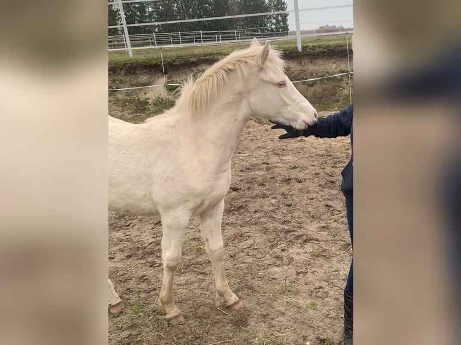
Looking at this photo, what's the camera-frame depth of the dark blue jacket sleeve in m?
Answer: 2.12 meters
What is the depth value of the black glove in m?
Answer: 2.25 meters
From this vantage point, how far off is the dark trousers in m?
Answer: 2.04 meters
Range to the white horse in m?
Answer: 2.21 meters
